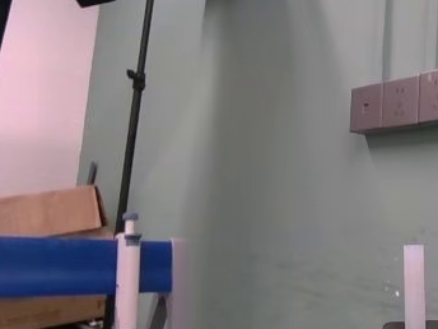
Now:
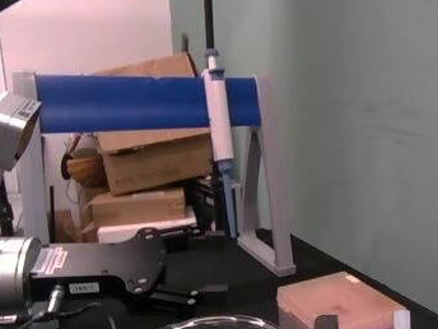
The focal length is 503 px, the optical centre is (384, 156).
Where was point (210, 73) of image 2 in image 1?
[126, 238]
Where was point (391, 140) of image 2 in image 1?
[302, 302]
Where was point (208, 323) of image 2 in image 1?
out of view
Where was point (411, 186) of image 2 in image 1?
out of view
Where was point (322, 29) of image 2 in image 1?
[243, 182]
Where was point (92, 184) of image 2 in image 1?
out of view
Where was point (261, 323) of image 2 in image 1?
out of view
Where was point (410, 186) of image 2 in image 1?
out of view
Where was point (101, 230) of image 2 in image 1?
out of view
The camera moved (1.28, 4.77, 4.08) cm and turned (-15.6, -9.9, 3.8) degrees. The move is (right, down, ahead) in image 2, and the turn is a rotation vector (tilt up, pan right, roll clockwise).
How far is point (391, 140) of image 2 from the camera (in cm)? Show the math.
In image 1: (302, 302)
Lens distortion: small
Without the rotation = (302, 302) rotated by (15.6, 9.9, -3.8) degrees = (396, 162)
Parallax in y = 162 - 140 = 22 px
Pixels from centre = 162 - 156 = 6 px
Depth = (focal length × move down - pixels from centre × move ahead) / parallax = (503 × 4.77 - 6 × 4.08) / 22 = (2399.31 - 24.48) / 22 = 2374.83 / 22 = 107.9 cm
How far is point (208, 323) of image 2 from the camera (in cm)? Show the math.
In image 1: out of view, so can't triangulate
Depth by eye ≈ 31.3 cm
